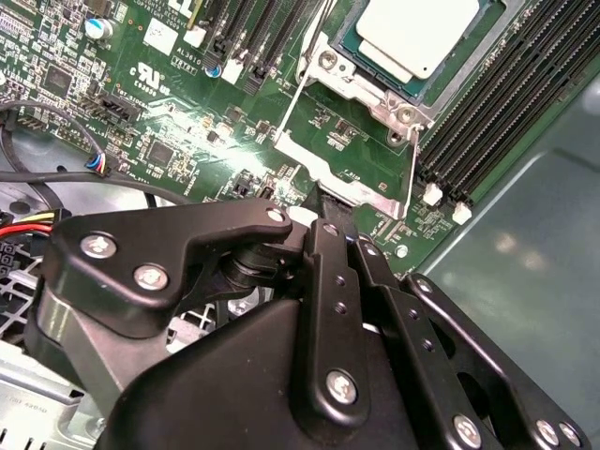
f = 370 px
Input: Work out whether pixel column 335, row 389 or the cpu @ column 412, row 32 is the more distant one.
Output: The cpu @ column 412, row 32
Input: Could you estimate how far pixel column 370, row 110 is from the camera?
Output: About 0.181 meters
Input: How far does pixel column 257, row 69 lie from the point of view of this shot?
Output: About 0.165 meters
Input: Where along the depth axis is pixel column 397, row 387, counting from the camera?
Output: About 0.080 meters
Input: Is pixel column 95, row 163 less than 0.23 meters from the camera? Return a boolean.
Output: True
